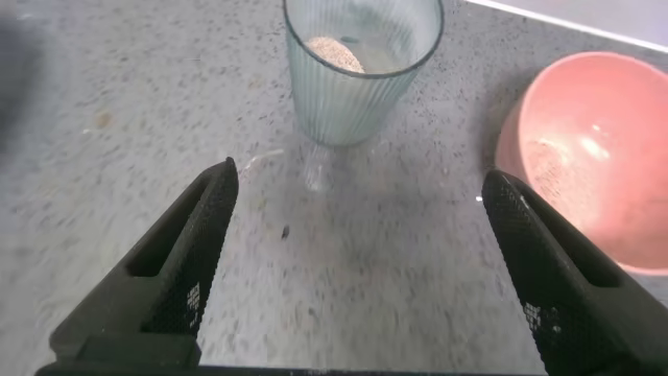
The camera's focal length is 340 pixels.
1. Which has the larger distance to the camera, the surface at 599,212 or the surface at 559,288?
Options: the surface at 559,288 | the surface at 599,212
the surface at 599,212
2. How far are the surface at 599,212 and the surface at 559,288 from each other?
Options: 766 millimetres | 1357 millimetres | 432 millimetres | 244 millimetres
244 millimetres
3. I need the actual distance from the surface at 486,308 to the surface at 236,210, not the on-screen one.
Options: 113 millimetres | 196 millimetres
196 millimetres
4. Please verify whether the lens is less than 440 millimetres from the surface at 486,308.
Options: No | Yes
Yes
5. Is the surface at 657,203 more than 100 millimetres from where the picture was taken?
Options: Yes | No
Yes
